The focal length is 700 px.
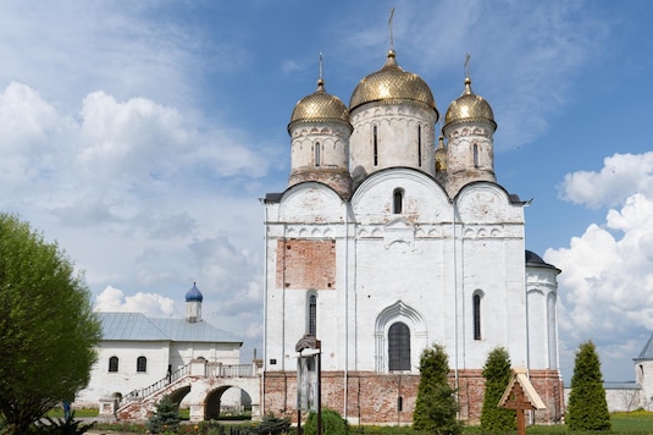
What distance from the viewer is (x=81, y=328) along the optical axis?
1999 centimetres

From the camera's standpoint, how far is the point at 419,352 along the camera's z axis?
1141 inches

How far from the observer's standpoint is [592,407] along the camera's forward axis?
23.7 metres

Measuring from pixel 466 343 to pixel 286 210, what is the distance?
9384 millimetres

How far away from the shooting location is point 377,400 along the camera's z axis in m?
28.2

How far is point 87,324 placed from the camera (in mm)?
21399

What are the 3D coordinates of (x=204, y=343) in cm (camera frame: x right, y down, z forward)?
(-829, 858, 4735)

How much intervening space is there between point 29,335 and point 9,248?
4.98 feet

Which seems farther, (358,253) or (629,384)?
(629,384)

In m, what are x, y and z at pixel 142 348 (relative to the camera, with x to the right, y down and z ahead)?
(-12.08, 8.60, 45.66)

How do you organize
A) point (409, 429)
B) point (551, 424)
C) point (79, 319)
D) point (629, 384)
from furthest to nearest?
1. point (629, 384)
2. point (551, 424)
3. point (409, 429)
4. point (79, 319)

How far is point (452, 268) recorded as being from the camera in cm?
2938

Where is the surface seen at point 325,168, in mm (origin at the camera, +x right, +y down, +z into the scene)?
(-53, -2260, 32005)

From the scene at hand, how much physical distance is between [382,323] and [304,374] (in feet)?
41.8

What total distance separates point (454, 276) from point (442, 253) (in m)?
1.11

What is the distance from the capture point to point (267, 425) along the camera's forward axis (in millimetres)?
23630

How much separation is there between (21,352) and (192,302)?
4067cm

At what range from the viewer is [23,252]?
11.8 meters

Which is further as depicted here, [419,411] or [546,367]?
[546,367]

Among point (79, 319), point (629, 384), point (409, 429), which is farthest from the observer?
point (629, 384)

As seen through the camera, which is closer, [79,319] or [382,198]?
[79,319]

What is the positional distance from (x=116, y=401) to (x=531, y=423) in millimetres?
20581

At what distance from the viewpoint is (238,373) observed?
31852 mm
